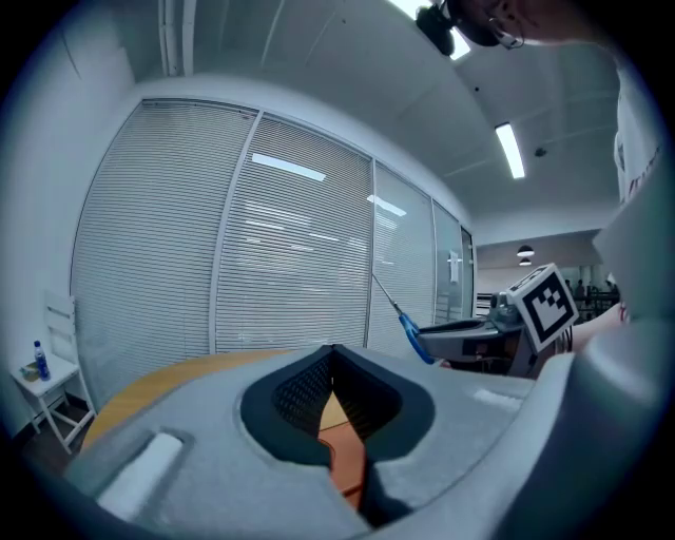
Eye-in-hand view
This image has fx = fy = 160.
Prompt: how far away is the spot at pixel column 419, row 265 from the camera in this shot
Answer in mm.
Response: Approximately 1712 millimeters

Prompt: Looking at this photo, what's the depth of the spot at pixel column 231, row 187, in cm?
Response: Approximately 80.5 centimeters

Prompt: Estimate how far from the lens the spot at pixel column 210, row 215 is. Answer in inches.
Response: Approximately 29.7 inches

